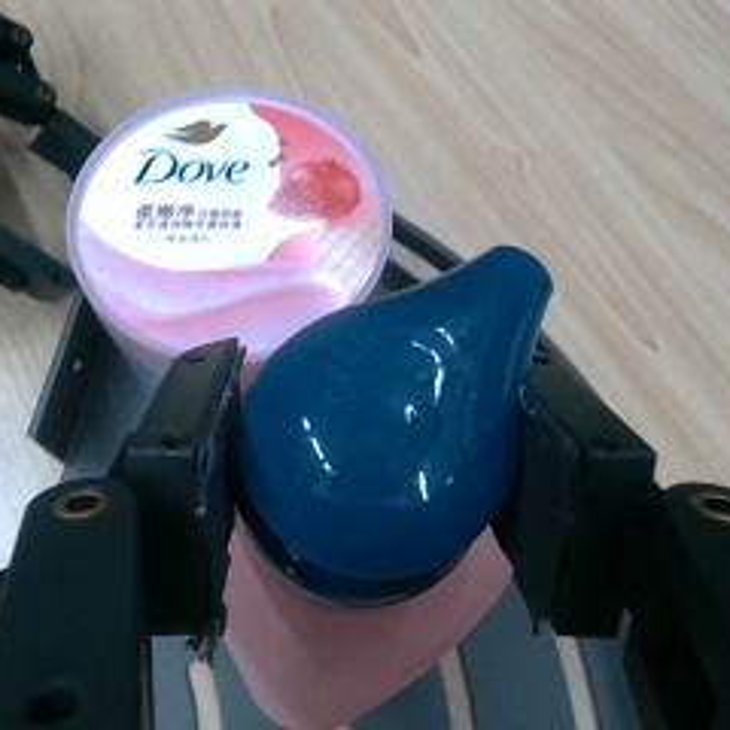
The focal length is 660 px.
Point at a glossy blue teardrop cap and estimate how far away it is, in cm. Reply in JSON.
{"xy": [381, 412], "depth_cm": 8.6}
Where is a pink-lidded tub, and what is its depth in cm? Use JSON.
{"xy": [229, 232], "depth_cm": 19.4}
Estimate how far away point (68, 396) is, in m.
0.23
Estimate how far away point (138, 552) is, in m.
0.06
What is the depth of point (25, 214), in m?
0.28
